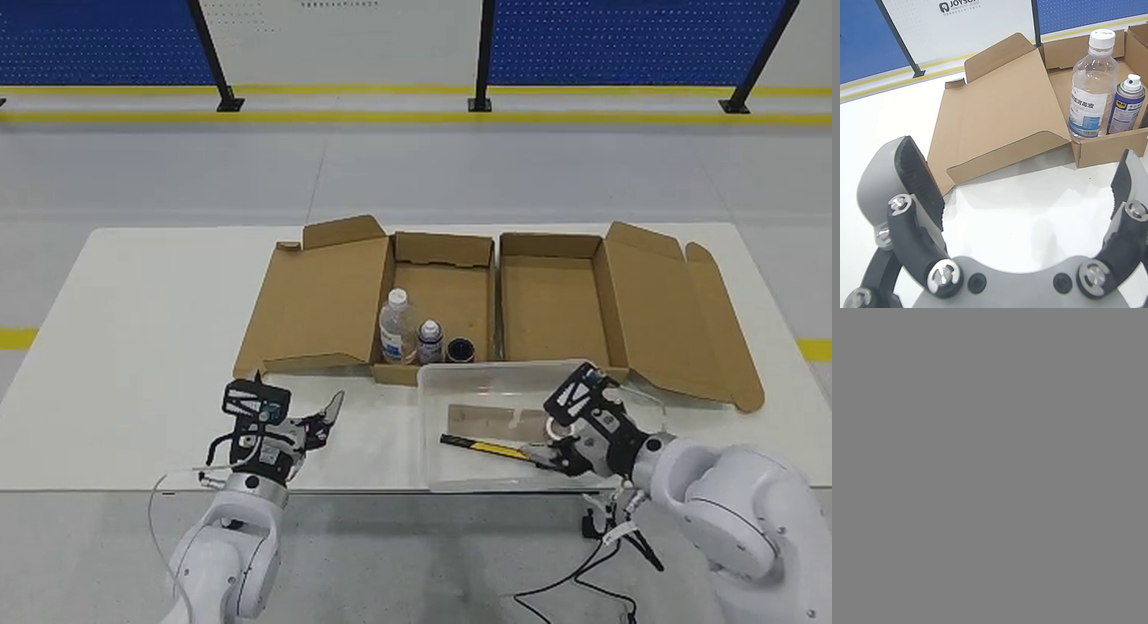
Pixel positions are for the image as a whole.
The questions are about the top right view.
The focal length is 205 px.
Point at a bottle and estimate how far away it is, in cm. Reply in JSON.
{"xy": [1092, 93], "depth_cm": 27.7}
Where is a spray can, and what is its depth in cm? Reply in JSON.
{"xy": [1126, 105], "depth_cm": 30.6}
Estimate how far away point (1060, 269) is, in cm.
6.2
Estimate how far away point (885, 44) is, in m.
2.166
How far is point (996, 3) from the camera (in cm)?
207.4
